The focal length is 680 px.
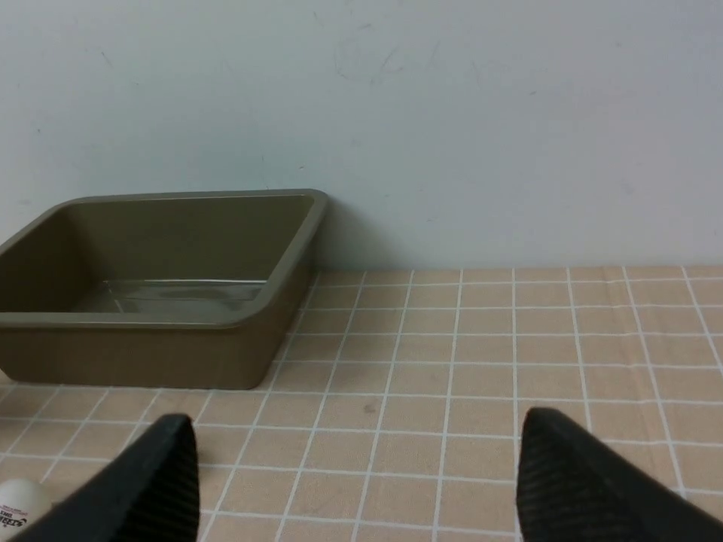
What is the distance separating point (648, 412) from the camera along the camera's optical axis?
47.9 cm

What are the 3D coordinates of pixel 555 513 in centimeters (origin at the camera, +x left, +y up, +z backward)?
(-2.9, -3.6, -10.3)

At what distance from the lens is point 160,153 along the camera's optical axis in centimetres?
68.1

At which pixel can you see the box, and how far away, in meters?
(123, 357), 0.544 meters

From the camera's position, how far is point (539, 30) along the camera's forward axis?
1.815 ft

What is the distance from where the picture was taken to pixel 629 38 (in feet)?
1.78

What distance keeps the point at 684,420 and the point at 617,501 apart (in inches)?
16.92

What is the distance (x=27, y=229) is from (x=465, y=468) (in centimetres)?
48.9

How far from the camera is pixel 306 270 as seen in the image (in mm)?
654

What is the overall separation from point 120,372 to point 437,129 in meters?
0.34

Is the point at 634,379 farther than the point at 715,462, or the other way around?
the point at 634,379

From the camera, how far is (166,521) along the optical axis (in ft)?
0.32

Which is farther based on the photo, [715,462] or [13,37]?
[13,37]

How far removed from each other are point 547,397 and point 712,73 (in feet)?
0.94

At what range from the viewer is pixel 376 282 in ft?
2.22

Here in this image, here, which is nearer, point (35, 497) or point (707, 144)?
point (35, 497)

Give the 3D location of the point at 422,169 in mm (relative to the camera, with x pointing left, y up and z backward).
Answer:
(-56, 94, -636)

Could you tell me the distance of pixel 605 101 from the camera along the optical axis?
22.56 inches
